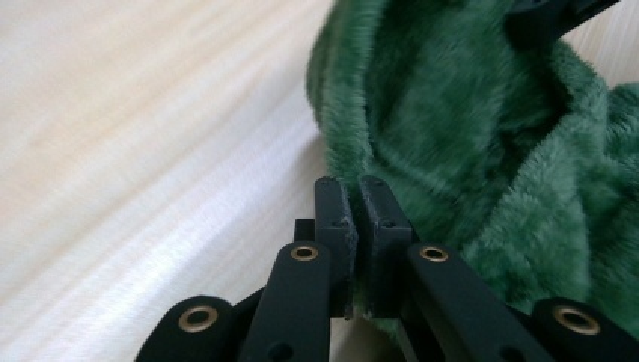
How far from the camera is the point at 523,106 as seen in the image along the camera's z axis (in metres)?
0.133

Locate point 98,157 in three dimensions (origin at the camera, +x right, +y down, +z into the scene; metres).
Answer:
(-0.103, -0.011, 0.152)

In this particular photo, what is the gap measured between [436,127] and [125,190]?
139mm

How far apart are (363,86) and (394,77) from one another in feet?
0.122

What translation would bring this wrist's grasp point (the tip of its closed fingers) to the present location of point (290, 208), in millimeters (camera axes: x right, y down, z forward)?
(-24, 6, 42)

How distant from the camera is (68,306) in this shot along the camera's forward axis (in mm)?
125

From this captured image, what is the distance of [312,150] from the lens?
0.171 meters

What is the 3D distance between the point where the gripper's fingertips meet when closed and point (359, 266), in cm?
2.9

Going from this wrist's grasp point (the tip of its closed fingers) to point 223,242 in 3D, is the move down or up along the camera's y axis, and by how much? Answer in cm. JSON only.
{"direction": "down", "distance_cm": 1.9}

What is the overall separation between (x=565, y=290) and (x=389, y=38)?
0.346 ft

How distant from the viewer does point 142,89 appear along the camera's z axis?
171mm

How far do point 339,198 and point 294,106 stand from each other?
102mm

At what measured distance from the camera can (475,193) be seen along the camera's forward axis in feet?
0.438

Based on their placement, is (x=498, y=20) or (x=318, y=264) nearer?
(x=318, y=264)

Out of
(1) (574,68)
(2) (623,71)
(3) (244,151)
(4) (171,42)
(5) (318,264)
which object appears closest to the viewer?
(5) (318,264)

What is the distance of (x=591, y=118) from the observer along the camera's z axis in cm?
11.2

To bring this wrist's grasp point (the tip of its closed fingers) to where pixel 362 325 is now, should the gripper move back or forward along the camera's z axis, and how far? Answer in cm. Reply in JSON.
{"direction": "forward", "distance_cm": 2.5}

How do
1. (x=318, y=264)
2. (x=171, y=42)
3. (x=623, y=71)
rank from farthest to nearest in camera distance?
1. (x=623, y=71)
2. (x=171, y=42)
3. (x=318, y=264)

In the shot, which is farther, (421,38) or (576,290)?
(421,38)

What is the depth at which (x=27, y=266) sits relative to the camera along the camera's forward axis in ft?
0.424

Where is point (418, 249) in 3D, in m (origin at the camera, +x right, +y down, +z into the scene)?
(0.022, 0.015, 0.074)

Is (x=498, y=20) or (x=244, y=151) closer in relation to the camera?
(x=498, y=20)

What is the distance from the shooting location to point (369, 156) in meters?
0.113

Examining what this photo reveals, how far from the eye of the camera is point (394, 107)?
5.44 inches

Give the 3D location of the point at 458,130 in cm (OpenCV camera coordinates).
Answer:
(5.7, -2.1, 13.4)

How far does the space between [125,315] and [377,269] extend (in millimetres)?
106

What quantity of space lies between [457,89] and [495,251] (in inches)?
2.82
